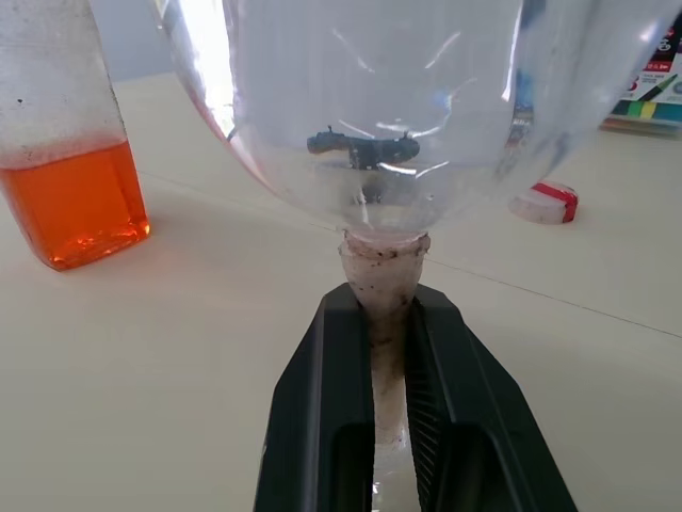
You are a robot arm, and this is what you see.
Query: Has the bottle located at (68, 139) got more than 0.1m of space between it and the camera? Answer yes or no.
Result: yes
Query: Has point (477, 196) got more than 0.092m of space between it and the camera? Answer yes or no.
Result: no
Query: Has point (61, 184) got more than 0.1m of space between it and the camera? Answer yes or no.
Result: yes
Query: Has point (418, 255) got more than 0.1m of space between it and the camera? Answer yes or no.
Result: no
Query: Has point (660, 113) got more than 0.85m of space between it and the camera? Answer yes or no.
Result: no
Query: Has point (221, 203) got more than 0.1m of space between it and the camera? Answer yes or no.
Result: yes
